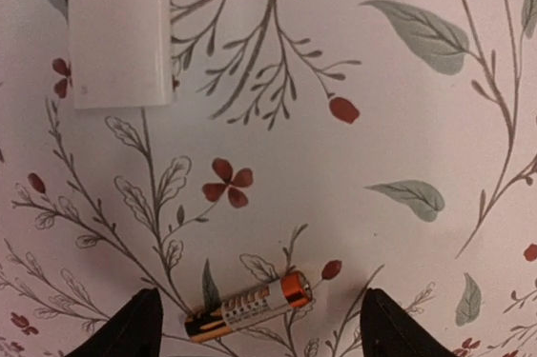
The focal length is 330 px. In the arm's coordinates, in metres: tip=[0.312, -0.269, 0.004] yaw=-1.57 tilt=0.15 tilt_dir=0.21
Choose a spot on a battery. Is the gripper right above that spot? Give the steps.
Battery: pixel (258, 304)
Going straight down, the gripper lands at: (261, 309)
Offset right in the picture ≈ -0.001 m
Offset up in the picture ≈ 0.002 m
Picture right, in the arm's axes = (cos(yaw), sin(yaw)) = (cos(-1.57), sin(-1.57)) = (0.001, -1.000)
Picture up, in the arm's axes = (-sin(yaw), cos(yaw)) = (1.000, 0.001)
Move = offset right × picture right + offset up × picture up = -0.001 × (0.001, -1.000) + 0.002 × (1.000, 0.001) = (0.002, 0.001) m
New position = tip + move = (0.312, -0.269) + (0.002, 0.001) = (0.314, -0.268) m
Distance to move = √(0.002² + 0.001²) = 0.002 m
Lined up (within 0.02 m)? 0.002 < 0.02, so yes
